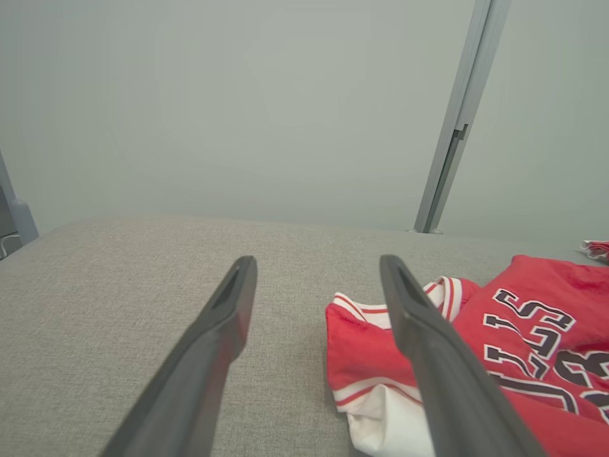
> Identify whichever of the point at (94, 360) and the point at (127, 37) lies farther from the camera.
point at (127, 37)
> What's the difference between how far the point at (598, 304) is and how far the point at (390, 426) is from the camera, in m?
0.106
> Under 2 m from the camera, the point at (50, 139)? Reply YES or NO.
YES.
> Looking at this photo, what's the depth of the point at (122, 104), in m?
0.663
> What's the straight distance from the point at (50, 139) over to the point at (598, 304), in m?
0.965
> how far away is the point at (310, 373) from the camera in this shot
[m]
0.221
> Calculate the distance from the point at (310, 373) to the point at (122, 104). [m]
0.682
